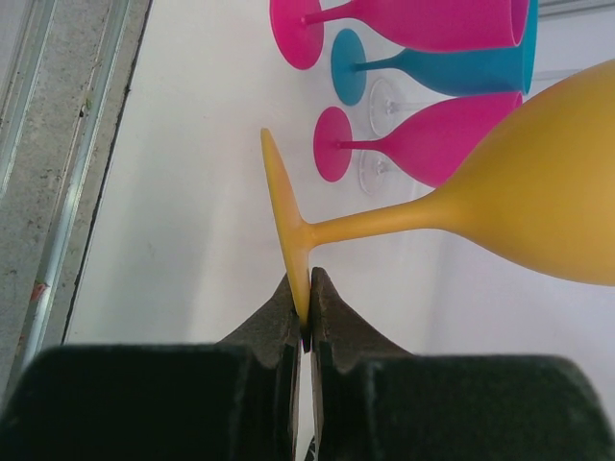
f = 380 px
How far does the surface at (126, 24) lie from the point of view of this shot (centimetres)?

19.4 centimetres

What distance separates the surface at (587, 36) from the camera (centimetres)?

74.5 centimetres

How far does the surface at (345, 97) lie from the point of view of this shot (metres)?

0.389 metres

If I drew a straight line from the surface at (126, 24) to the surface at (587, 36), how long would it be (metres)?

0.897 metres

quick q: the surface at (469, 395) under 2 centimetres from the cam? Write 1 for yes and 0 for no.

0

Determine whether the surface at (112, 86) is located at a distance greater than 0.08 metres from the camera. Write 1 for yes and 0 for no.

1

